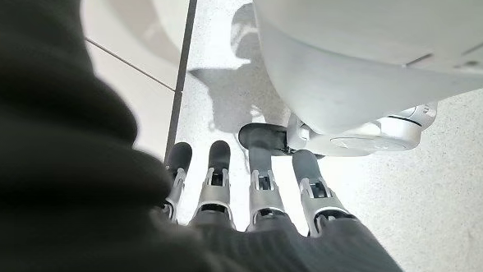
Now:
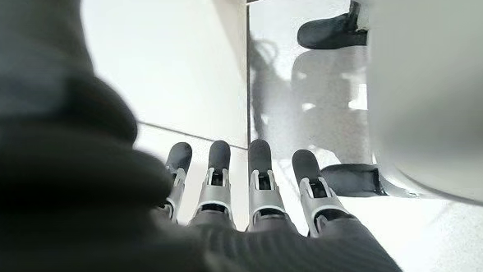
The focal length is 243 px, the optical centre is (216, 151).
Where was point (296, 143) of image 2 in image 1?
[227, 97]
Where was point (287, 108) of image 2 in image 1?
[224, 59]
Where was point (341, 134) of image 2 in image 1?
[268, 95]
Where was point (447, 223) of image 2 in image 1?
[336, 185]
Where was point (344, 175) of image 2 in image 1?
[262, 133]
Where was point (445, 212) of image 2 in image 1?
[337, 176]
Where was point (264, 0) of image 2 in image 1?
out of view
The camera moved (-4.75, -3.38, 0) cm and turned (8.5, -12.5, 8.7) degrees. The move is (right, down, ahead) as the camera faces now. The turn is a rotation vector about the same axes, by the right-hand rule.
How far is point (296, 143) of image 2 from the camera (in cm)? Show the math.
Same point in image 1: (227, 97)
Lens distortion: small
Corrected for the turn = (227, 97) rotated by (-8.5, 12.5, -8.7) degrees = (275, 128)
Disparity in x = 275 - 296 = -21 px
Pixels from centre = 275 - 216 = 59 px
Depth = (focal length × move right - pixels from centre × move ahead) / disparity = (243 × (-4.75) - 59 × 0) / (-21) = (-1154.25 - 0) / (-21) = -1154.25 / (-21) = 55.0 cm
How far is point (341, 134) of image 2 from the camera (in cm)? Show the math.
Same point in image 1: (268, 95)
Lens distortion: small
Corrected for the turn = (268, 95) rotated by (-8.5, 12.5, -8.7) degrees = (318, 118)
Disparity in x = 318 - 341 = -23 px
Pixels from centre = 318 - 216 = 102 px
Depth = (focal length × move right - pixels from centre × move ahead) / disparity = (243 × (-4.75) - 102 × 0) / (-23) = (-1154.25 - 0) / (-23) = -1154.25 / (-23) = 50.2 cm
